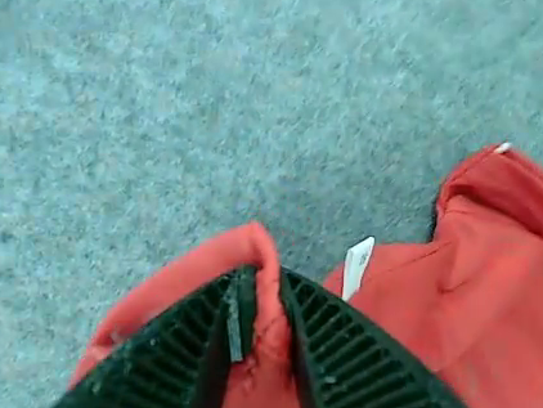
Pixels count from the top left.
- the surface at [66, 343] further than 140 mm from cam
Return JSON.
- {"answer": true}
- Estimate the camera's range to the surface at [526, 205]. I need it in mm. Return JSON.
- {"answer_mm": 231}
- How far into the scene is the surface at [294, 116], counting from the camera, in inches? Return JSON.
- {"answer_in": 9.3}
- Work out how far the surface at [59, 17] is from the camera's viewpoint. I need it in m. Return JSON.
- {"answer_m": 0.213}
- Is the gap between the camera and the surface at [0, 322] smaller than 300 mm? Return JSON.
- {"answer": true}
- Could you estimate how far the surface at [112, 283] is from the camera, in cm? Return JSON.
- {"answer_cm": 22.7}
